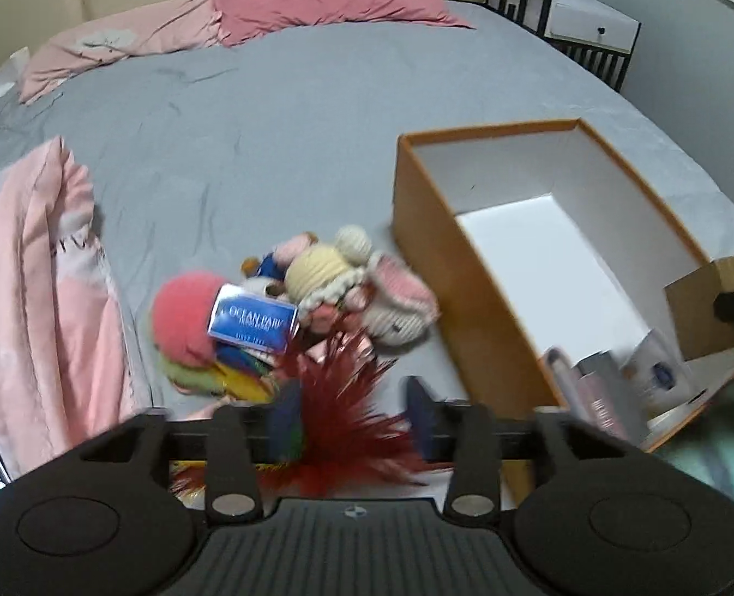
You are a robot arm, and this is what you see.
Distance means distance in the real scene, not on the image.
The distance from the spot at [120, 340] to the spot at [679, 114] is 65.7 in.
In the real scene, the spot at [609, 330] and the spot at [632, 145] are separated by 17.9 in, point to point.
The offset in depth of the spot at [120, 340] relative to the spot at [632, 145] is -10.3 in.
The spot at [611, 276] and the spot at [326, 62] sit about 24.7 in from each other.
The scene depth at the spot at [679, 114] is 40.4 in.
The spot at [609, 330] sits 13.6 in from the camera.
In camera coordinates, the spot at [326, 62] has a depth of 27.2 in.
